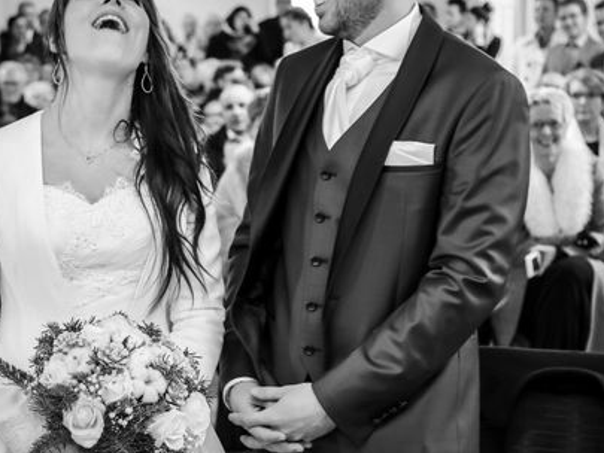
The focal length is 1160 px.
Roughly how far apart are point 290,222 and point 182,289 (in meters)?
0.31

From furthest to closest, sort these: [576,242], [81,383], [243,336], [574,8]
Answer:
[574,8], [576,242], [243,336], [81,383]

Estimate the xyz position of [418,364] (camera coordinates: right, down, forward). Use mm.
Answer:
(194, 230, 1929)

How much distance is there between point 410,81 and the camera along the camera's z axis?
198 cm

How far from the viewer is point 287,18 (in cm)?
1035

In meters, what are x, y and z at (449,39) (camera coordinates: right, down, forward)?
(0.26, -0.33, 2.03)

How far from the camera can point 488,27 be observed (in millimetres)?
14142

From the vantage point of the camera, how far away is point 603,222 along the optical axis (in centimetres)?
500

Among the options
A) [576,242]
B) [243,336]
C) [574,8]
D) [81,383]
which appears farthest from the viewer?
[574,8]

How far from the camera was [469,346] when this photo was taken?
81.9 inches

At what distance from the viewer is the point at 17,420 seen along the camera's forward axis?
213cm

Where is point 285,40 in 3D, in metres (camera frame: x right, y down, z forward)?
(-0.16, -1.80, 11.19)

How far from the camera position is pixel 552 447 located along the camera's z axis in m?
2.28

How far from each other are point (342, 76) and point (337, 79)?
11 mm

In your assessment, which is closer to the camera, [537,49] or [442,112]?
[442,112]

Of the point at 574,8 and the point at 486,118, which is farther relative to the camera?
the point at 574,8

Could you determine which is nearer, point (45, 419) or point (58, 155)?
point (45, 419)

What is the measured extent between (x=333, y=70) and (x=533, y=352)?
696 mm

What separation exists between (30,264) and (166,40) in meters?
0.54

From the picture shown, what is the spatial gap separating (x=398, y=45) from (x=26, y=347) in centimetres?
90

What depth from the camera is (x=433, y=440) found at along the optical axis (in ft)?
6.53

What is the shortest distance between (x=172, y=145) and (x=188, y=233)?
188 mm

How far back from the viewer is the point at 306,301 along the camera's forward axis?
2.02m
